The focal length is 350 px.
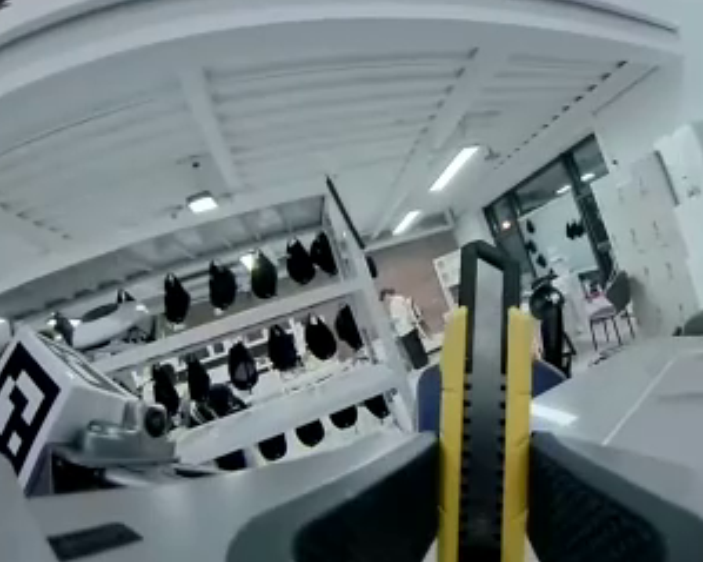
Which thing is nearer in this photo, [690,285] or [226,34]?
[226,34]

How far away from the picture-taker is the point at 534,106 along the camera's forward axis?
3.375 m

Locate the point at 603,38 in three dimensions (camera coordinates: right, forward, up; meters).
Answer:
(1.666, 1.763, 1.810)

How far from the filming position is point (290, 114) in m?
2.731

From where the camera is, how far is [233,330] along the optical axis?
144.9cm

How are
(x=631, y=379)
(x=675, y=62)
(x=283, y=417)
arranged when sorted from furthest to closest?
(x=675, y=62), (x=283, y=417), (x=631, y=379)

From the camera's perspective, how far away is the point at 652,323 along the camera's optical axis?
2.798 meters

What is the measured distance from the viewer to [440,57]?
92.62 inches

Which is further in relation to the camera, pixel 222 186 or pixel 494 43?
pixel 222 186

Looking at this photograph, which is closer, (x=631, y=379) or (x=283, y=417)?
(x=631, y=379)

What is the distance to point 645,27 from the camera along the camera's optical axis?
1.843 metres

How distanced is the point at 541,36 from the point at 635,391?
7.745 ft

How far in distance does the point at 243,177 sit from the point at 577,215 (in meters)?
4.206

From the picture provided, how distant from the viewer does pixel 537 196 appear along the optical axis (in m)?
4.681

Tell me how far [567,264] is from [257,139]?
4.419 m

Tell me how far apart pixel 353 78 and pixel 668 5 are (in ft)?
10.125

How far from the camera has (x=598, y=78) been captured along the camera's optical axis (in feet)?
9.305

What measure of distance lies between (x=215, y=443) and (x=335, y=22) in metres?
1.931

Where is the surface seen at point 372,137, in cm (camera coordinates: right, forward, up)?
(15.2, 341.2, 141.1)

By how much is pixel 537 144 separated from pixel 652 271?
247.1 cm

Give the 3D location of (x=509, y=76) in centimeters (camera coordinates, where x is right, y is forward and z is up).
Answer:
(131.6, 270.5, 190.9)

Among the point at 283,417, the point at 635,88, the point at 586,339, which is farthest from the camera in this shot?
the point at 586,339

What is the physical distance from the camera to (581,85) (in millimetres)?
2989
